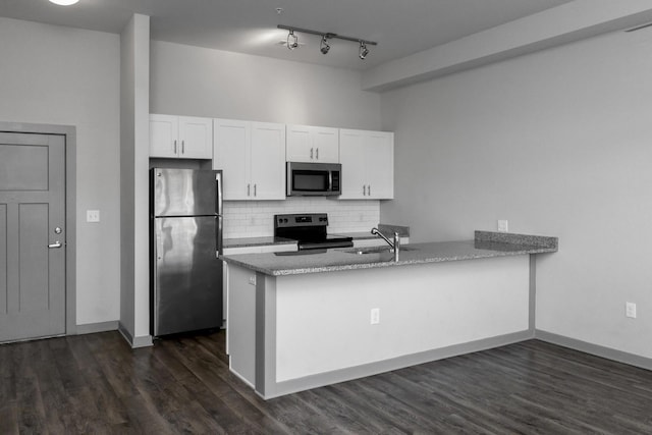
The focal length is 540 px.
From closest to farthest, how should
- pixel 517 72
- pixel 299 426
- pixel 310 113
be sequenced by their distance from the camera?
pixel 299 426 < pixel 517 72 < pixel 310 113

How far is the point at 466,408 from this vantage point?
131 inches

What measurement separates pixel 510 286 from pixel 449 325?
2.64 ft

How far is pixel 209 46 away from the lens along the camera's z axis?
5664 mm

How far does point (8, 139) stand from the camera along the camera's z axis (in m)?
4.85

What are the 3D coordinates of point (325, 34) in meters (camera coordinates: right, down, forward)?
(0.00, -1.75, 5.15)

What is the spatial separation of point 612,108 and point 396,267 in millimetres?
2181

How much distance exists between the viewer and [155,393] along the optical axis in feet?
11.7

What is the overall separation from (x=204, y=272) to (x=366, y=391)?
7.09 ft

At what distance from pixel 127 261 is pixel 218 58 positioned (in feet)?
7.79

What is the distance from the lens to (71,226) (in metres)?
5.11

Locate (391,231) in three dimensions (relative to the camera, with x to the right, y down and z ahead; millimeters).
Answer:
(827, 180, 6773)

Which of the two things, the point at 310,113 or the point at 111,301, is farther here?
the point at 310,113

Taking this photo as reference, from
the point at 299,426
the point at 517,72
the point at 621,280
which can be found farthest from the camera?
the point at 517,72

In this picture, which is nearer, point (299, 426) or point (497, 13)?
point (299, 426)

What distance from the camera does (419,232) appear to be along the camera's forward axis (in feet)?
20.8

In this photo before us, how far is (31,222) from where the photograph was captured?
4965 millimetres

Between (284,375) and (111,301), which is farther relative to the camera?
(111,301)

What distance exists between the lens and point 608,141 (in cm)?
435

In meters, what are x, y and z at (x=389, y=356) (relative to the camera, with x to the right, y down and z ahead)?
(0.48, 1.04, 4.04)

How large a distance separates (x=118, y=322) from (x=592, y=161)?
4609 mm

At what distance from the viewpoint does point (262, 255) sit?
4.00 metres

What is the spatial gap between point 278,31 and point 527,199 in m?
2.83
